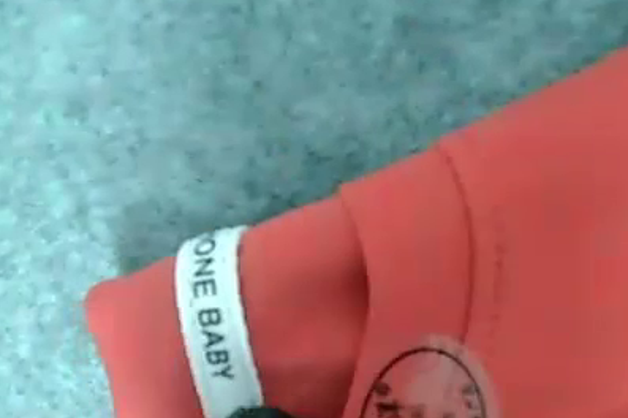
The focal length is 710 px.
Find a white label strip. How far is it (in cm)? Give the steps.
Pixel: (208, 322)
Opposite edges: (181, 330), (246, 324)
Apparent size = √((246 - 181)² + (330 - 324)²) = 65 px
Physical size ≈ 1.1 cm
Distance from the camera = focal length · physical size / apparent size = 710 · 1.1 / 65 = 12.0 cm
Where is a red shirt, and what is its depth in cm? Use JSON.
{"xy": [571, 322], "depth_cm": 11.4}
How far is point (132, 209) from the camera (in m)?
0.13
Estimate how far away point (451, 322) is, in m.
0.11
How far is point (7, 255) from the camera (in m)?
0.13
